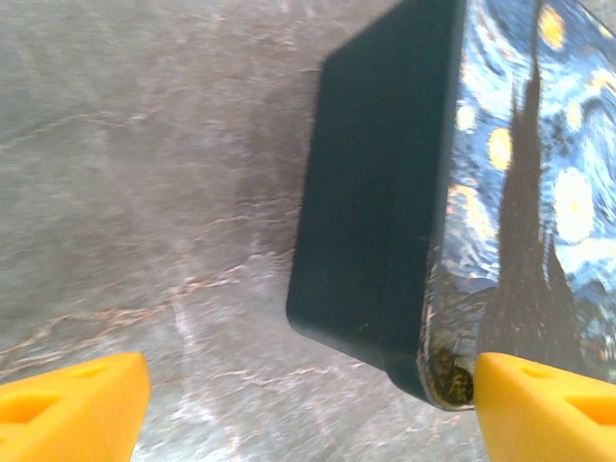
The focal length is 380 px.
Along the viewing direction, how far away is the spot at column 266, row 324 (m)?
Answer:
about 0.147 m
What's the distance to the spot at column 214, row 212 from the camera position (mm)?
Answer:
about 138 mm
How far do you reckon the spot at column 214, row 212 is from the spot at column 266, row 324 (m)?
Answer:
about 0.048 m
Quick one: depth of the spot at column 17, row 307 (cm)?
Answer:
about 10.9 cm
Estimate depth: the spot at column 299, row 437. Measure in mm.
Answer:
about 153 mm
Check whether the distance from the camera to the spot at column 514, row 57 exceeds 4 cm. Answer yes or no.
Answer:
yes
